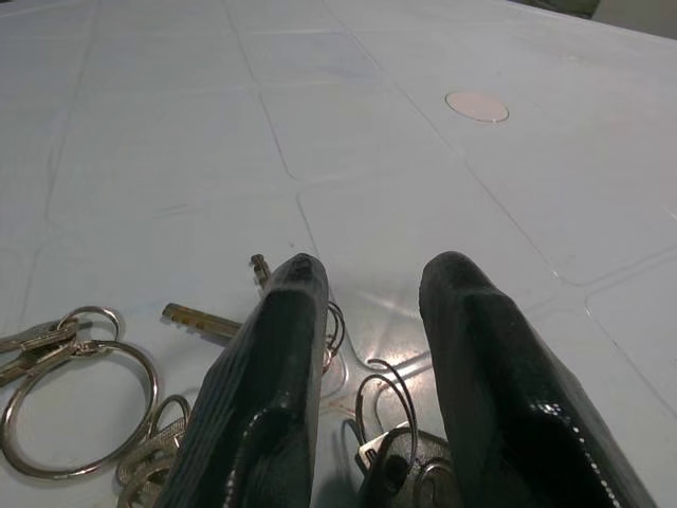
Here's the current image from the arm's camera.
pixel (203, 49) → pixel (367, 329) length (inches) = 10.9
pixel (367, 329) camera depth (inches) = 6.4
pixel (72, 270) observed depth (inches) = 6.4
